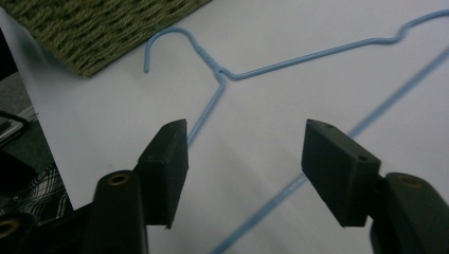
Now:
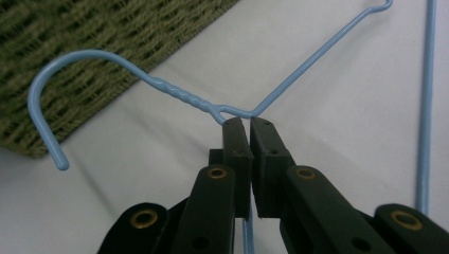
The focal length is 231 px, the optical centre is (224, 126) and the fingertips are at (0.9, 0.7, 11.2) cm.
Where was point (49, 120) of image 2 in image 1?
[97, 49]
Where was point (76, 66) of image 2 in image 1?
[121, 10]
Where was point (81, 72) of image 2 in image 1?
[123, 15]
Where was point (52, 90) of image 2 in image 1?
[103, 26]
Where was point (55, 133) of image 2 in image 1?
[99, 61]
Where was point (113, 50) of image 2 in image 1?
[148, 1]
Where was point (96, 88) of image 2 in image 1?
[132, 30]
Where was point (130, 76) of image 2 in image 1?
[158, 26]
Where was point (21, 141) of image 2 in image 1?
[77, 62]
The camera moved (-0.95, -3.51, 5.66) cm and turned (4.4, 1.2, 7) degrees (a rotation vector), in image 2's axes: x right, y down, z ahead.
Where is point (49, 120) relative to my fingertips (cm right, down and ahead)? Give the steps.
Same point in image 1: (97, 49)
Lens distortion: small
Corrected for the turn = (97, 49) rotated by (-4.4, -1.2, -7) degrees = (86, 83)
Shift in x = 86 - 49 = 37 px
Pixels from centre = 86 - 224 = -138 px
Depth = (focal length * move right - pixels from centre * move ahead) / shift = (231 * (-0.95) - (-138) * 5.66) / 37 = (-219.45 - (-781.08)) / 37 = 561.63 / 37 = 15.2 cm
Right of the camera = (x - centre x) * depth / focal length = (49 - 224) * 15.2 / 231 = -11.5 cm
Down from the camera = (y - centre y) * depth / focal length = (120 - 126) * 15.2 / 231 = -0.4 cm
From the fingertips = (right, down, depth) - fingertips = (-11.5, -0.4, 15.2) - (0.9, 0.7, 11.2) = (-12.4, -1.1, 4.0) cm
Would closing now pinch that exact spot? no
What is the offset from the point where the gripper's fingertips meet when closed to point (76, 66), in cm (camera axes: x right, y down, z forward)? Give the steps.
Same point in image 1: (121, 10)
Lens distortion: small
Corrected for the turn = (121, 10) rotated by (-4.4, -1.2, -7) degrees = (107, 44)
Shift in x = 107 - 76 = 31 px
Pixels from centre = 107 - 224 = -117 px
Depth = (focal length * move right - pixels from centre * move ahead) / shift = (231 * (-0.95) - (-117) * 5.66) / 31 = (-219.45 - (-662.22)) / 31 = 442.77 / 31 = 14.3 cm
Right of the camera = (x - centre x) * depth / focal length = (76 - 224) * 14.3 / 231 = -9.2 cm
Down from the camera = (y - centre y) * depth / focal length = (66 - 126) * 14.3 / 231 = -3.7 cm
From the fingertips = (right, down, depth) - fingertips = (-9.2, -3.7, 14.3) - (0.9, 0.7, 11.2) = (-10.1, -4.4, 3.1) cm
Would closing now pinch that exact spot? no
